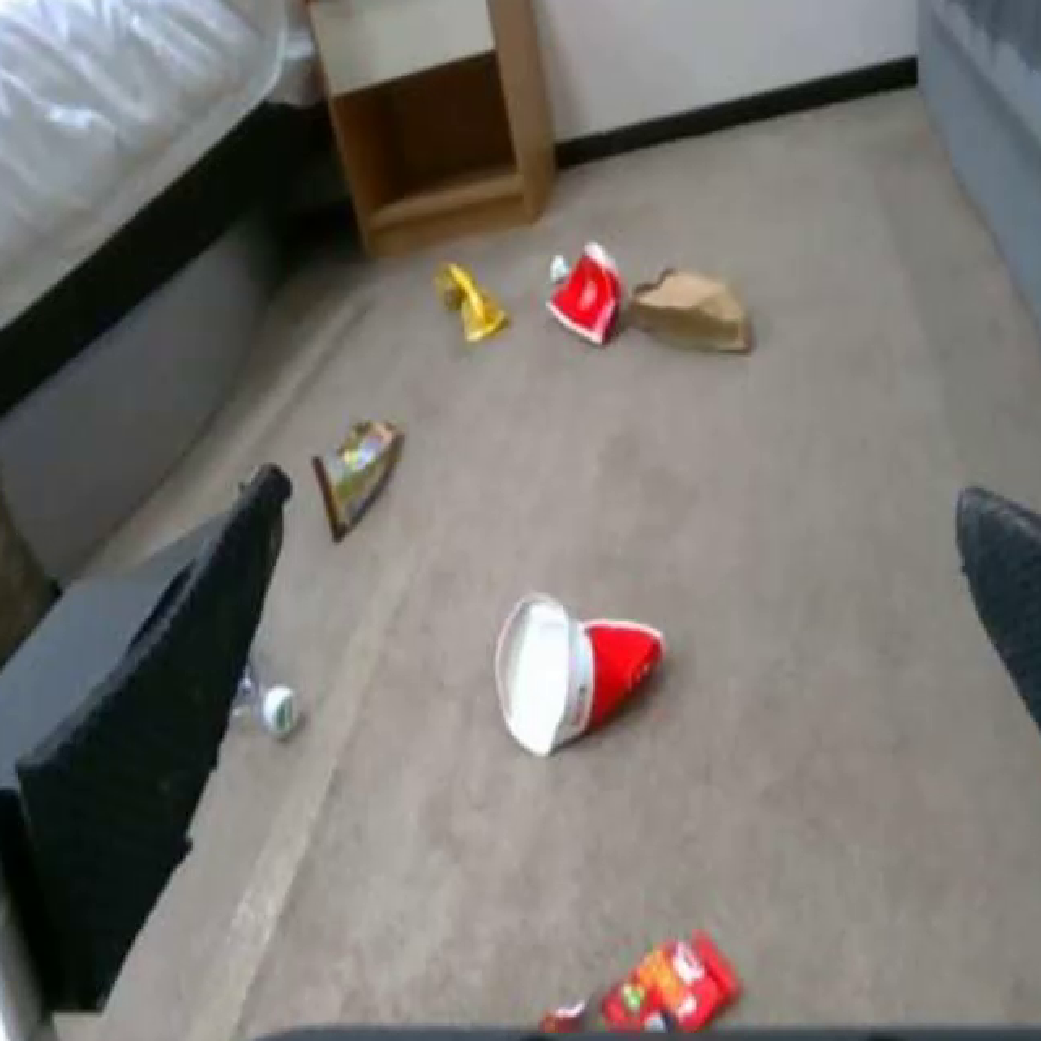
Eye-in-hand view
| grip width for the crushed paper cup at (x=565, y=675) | 11.4 centimetres |
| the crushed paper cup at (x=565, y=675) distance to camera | 63.3 centimetres |
